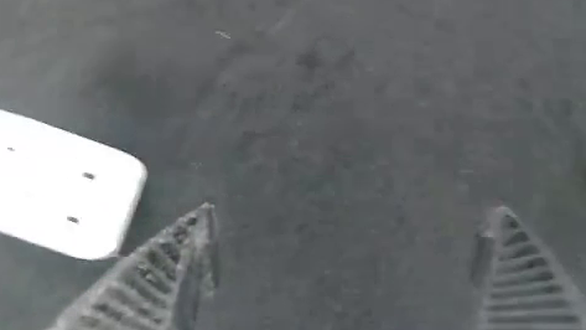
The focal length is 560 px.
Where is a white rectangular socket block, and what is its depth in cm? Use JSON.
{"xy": [31, 181], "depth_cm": 14.5}
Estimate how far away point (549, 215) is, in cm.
17.4
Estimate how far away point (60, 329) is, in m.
0.089
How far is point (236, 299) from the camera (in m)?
0.163
